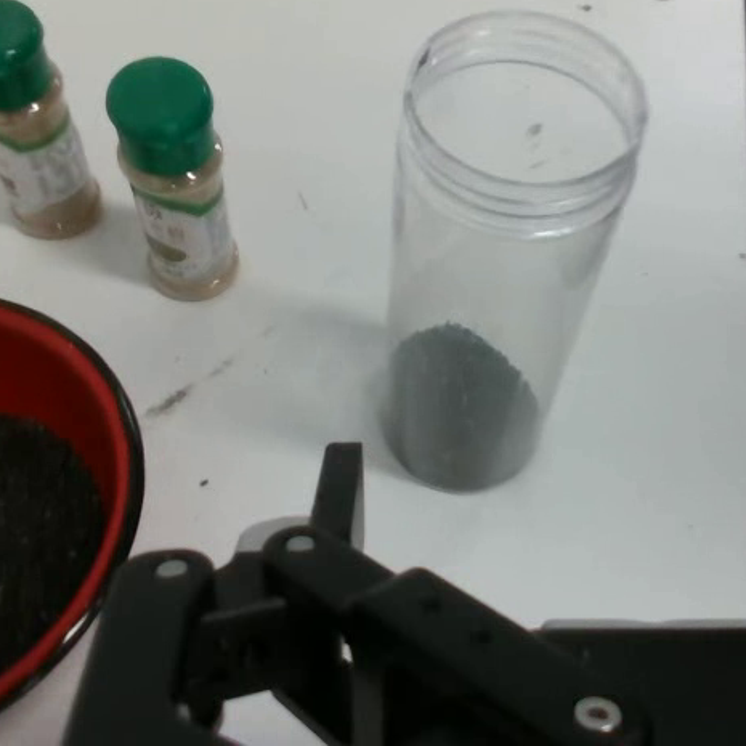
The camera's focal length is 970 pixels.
The physical width of the jar comes out to 6.2 cm.
When the jar and the bowl are compared by camera distance, the farther is the bowl.
